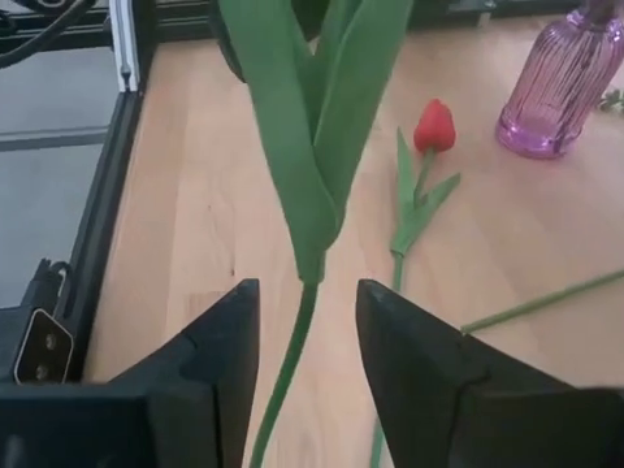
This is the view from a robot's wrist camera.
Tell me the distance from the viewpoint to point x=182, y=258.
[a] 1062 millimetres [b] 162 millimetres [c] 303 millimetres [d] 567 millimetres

[c] 303 millimetres

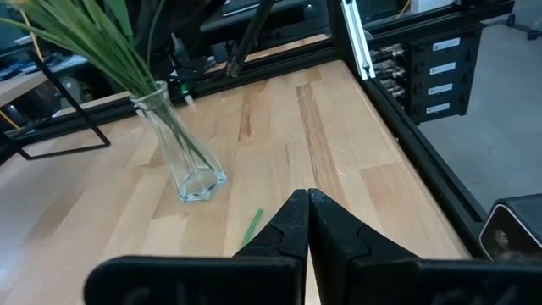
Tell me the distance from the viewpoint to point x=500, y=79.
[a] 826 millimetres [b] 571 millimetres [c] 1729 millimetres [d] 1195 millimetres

[c] 1729 millimetres

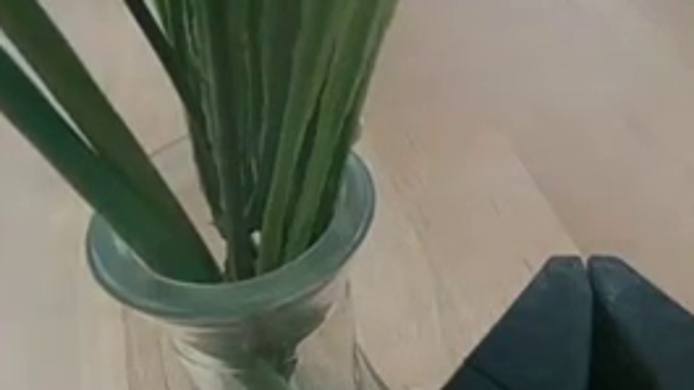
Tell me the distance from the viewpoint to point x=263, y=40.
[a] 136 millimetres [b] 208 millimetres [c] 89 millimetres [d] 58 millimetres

[c] 89 millimetres

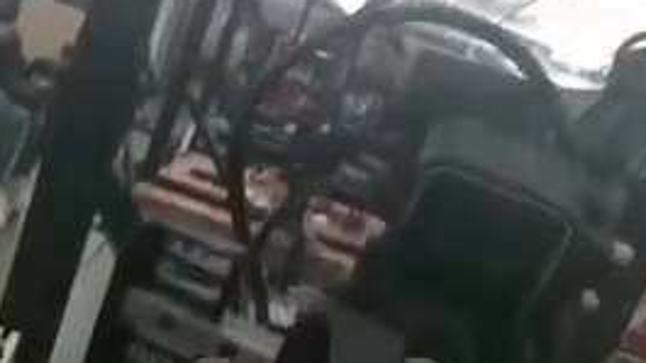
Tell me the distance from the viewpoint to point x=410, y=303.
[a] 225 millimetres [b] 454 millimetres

[a] 225 millimetres

